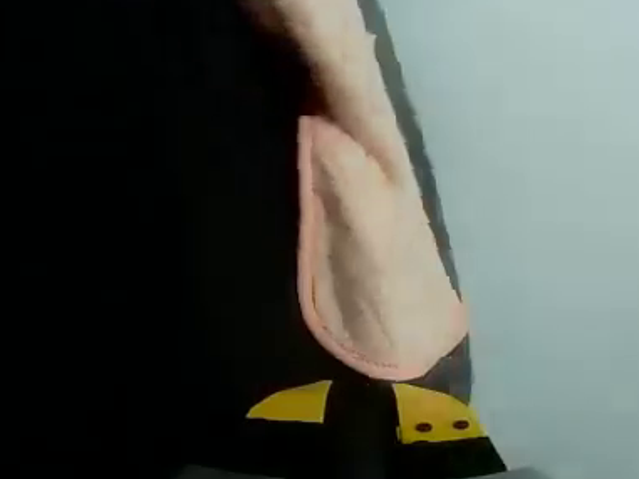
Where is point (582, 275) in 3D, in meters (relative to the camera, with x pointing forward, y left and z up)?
(0.438, -0.403, -0.062)

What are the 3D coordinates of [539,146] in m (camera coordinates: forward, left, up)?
(0.483, -0.354, 0.151)

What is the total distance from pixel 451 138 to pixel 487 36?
0.219 metres

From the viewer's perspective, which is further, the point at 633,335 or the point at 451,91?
the point at 451,91

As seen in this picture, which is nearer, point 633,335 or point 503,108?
point 633,335

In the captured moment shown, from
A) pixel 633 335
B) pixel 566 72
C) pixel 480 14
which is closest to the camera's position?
pixel 633 335

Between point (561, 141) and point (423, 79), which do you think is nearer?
point (561, 141)

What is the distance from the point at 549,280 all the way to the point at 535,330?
0.275 feet

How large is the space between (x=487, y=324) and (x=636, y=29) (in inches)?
24.88

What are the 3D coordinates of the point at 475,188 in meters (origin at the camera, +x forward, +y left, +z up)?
(0.538, -0.254, 0.083)

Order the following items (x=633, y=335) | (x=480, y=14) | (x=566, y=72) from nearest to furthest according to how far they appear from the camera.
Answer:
(x=633, y=335)
(x=566, y=72)
(x=480, y=14)

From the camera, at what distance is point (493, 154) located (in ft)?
1.713

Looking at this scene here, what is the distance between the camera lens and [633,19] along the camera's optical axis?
1.201 ft

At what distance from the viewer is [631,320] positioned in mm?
383

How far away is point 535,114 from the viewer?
484 millimetres

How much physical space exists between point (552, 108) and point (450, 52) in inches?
8.47

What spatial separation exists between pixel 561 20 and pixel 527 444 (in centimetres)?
77.0

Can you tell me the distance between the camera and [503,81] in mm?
510

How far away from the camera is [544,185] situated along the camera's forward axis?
0.478m

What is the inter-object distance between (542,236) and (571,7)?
0.453 metres

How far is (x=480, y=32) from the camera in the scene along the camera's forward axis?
0.526m

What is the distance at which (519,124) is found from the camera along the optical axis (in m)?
0.500

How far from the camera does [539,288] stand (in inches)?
18.74
